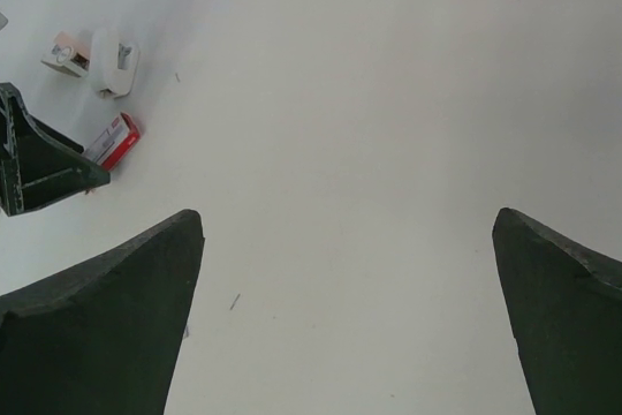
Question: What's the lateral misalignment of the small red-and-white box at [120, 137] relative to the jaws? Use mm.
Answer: 210 to the left

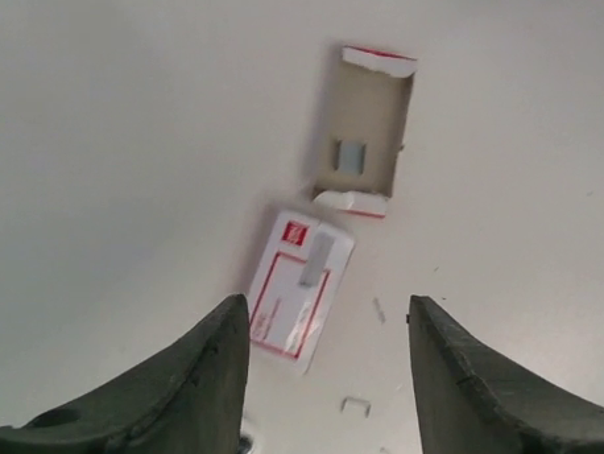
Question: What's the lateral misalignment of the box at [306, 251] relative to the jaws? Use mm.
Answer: 11 to the left

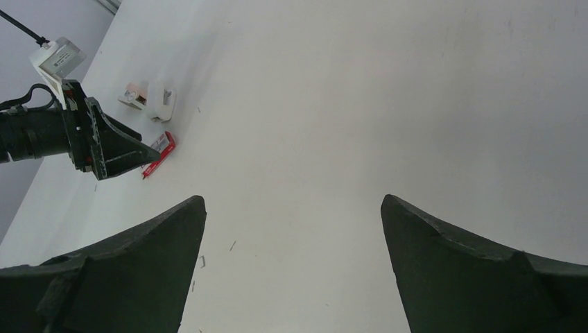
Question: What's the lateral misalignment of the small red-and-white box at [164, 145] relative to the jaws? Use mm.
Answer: 199 to the left

